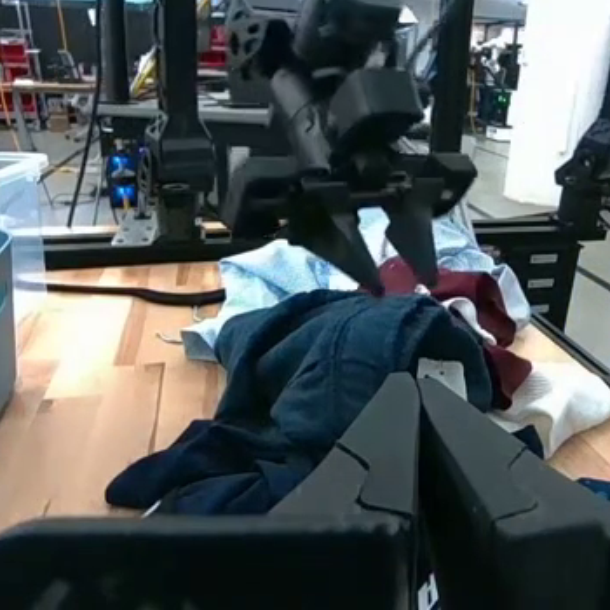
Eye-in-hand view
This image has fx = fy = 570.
### Sideways, where's the cloth at <312, 351> compared to the fingertips in cm?
left: 4.1

### What's the z-distance of the cloth at <312, 351> from the camera in cm?
34.3

